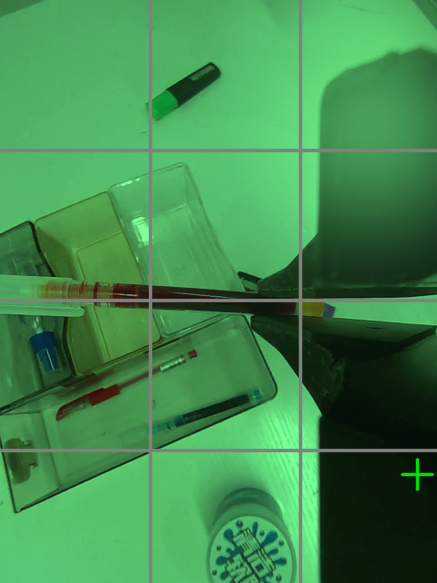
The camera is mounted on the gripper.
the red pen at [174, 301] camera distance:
135 millimetres.
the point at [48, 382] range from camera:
347 millimetres.
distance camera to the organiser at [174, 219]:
404 millimetres.
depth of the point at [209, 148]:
429 millimetres.
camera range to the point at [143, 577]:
311 millimetres.
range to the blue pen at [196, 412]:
343 millimetres.
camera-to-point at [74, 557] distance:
318 millimetres.
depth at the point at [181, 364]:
359 millimetres.
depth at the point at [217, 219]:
402 millimetres.
